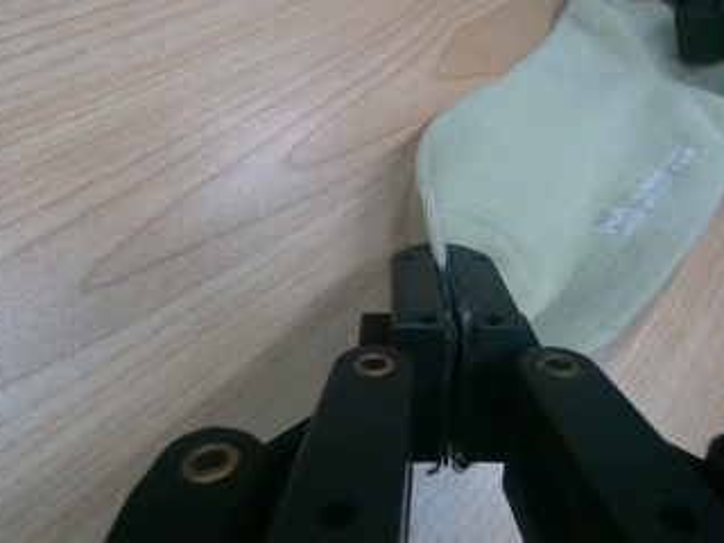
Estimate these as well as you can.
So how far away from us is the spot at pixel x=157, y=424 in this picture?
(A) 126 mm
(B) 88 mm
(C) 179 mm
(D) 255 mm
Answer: B
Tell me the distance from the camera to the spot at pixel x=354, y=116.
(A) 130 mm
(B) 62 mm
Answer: A
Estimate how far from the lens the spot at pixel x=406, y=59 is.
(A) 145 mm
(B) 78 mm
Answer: A
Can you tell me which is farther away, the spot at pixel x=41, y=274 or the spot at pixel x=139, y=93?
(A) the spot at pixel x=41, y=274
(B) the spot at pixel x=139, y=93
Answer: B
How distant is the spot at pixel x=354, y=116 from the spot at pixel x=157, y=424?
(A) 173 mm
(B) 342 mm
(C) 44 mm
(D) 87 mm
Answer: D
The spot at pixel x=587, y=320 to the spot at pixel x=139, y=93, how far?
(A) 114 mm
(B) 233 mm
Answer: A
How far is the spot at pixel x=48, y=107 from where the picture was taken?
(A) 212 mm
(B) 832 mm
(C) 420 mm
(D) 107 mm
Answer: D
